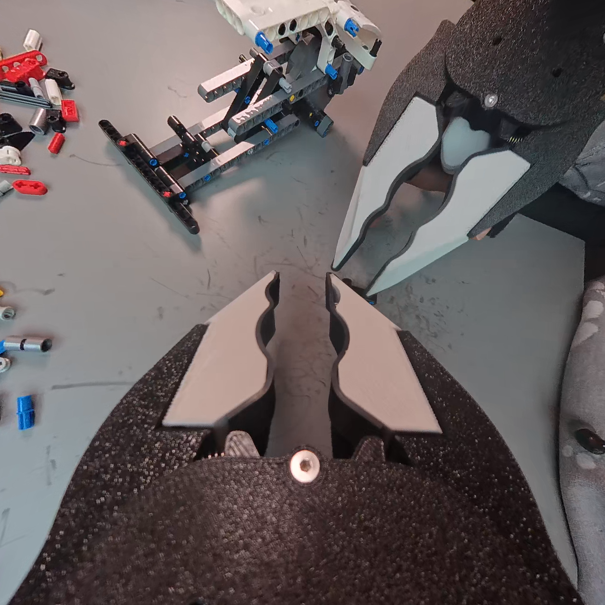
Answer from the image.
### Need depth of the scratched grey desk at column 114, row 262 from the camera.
16.0 centimeters.

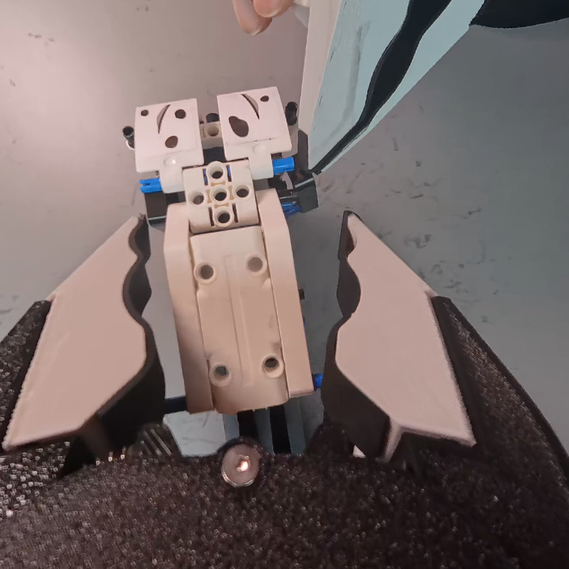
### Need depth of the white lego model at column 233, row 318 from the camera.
10.6 centimeters.

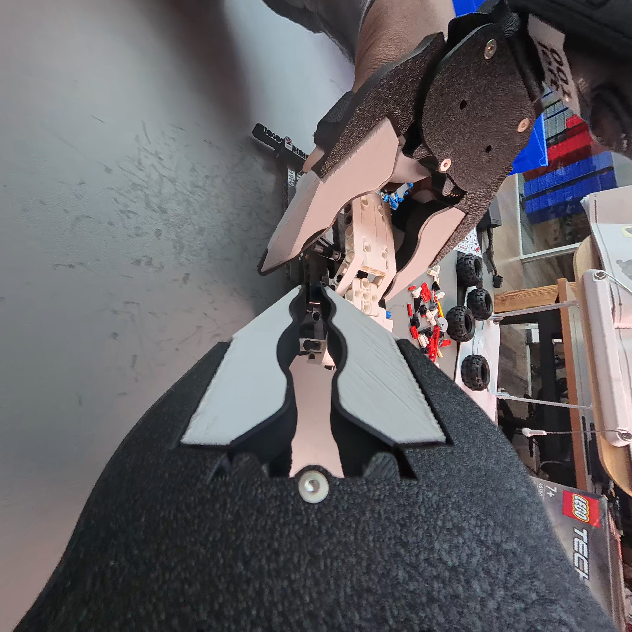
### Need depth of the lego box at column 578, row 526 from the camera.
29.7 centimeters.

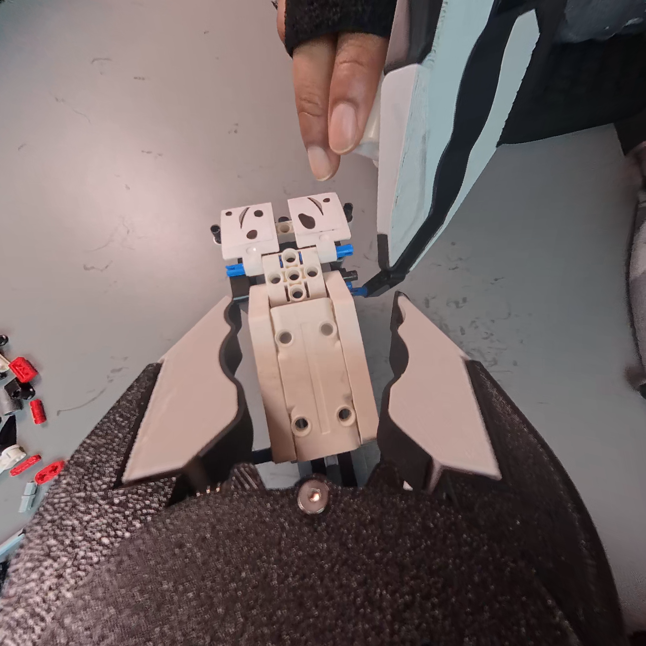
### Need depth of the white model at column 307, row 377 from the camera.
9.8 centimeters.

